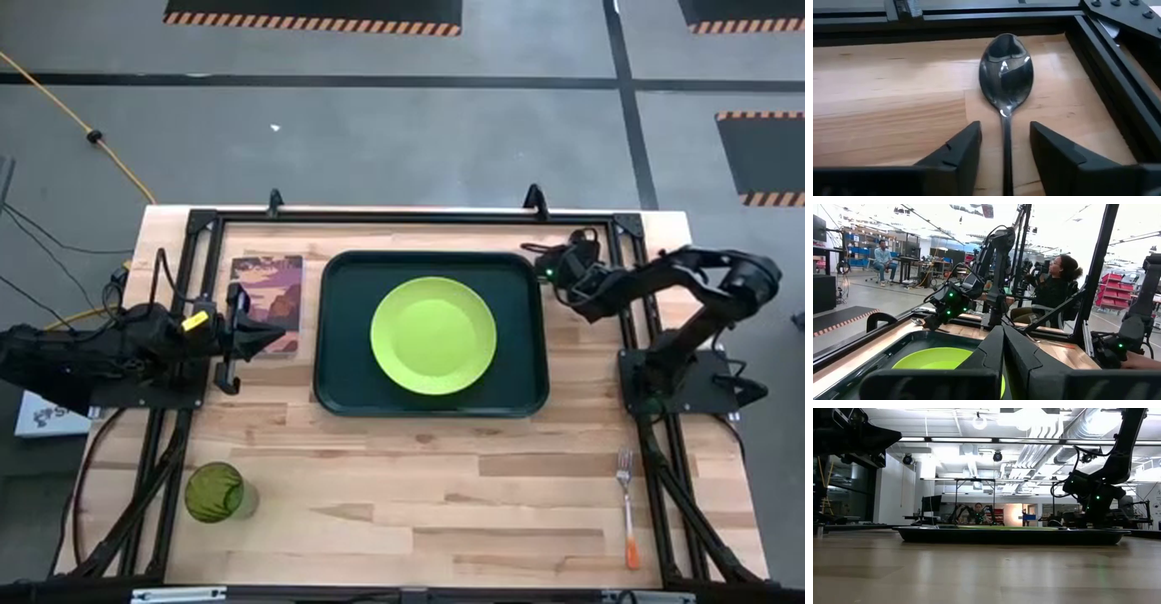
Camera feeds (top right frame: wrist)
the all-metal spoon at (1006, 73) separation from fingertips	3cm.
